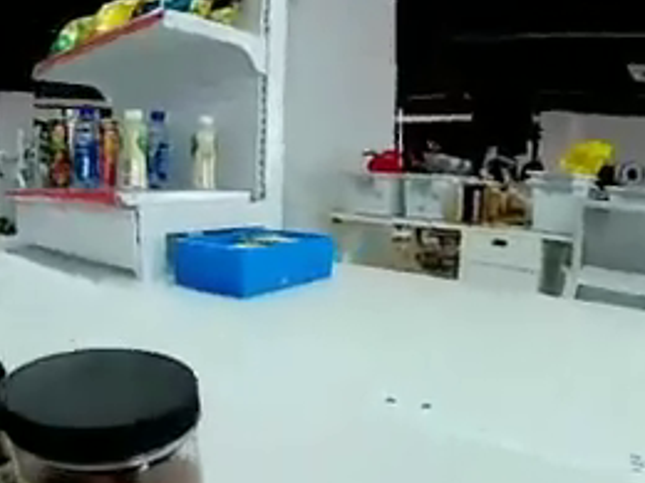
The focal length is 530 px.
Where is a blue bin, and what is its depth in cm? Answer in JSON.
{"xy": [254, 261], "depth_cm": 87.8}
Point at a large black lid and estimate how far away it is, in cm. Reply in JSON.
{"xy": [88, 404], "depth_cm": 17.6}
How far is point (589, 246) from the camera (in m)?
1.982
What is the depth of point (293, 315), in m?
0.766
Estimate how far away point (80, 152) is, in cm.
116.1
